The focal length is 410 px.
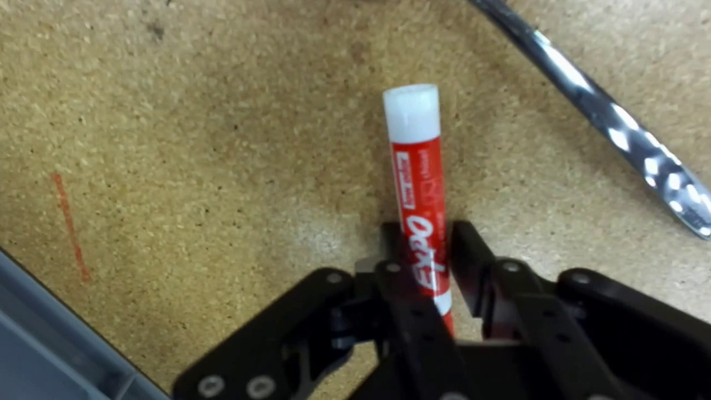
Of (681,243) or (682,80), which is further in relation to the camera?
(681,243)

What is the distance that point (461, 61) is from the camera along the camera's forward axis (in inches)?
5.70

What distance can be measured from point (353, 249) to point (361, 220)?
0.047 ft

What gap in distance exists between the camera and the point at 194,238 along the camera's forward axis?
174mm

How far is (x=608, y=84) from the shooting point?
14.7 cm

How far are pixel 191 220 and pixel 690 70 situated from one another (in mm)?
197

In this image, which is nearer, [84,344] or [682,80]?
[682,80]

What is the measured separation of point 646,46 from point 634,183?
0.052m

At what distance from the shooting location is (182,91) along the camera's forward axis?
14.9 cm

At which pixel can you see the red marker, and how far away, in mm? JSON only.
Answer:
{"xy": [417, 183], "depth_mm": 143}

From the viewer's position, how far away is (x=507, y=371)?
0.287 feet

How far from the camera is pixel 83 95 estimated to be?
150mm

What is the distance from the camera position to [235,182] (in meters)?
0.164

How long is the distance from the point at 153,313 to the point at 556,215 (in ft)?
0.607

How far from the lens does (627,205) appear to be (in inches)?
6.59

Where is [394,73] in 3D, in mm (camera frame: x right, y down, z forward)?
(14, -46, 147)

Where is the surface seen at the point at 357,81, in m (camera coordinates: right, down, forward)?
(0.001, -0.044, 0.148)
